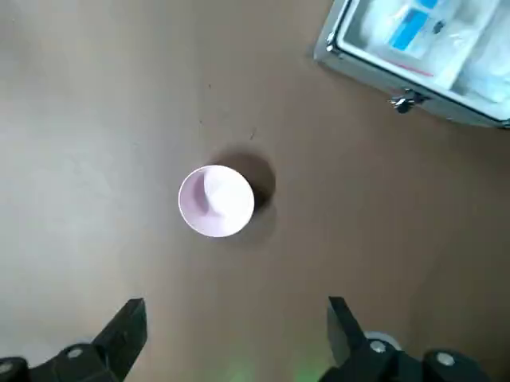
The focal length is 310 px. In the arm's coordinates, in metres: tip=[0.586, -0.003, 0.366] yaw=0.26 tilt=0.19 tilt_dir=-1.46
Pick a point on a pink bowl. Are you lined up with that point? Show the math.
Pink bowl: at (217, 200)
Where the gripper would land: (257, 159)
Error right in the image: about -0.068 m
Error up in the image: about -0.071 m
Image right, in the arm's axes = (cos(yaw), sin(yaw)) = (cos(0.26), sin(0.26)) = (0.966, 0.257)
Image up, in the arm's axes = (-sin(yaw), cos(yaw)) = (-0.257, 0.966)
Move = error right * image right + error up * image up = -0.068 * (0.966, 0.257) + (-0.071) * (-0.257, 0.966) = (-0.047, -0.086) m
Goal = tip + move = (0.586, -0.003) + (-0.047, -0.086) = (0.539, -0.089) m
Length of the move = sqrt((-0.047)^2 + (-0.086)^2) = 0.098 m
Lined up (within 0.02 m)? 0.098 >= 0.02, so no
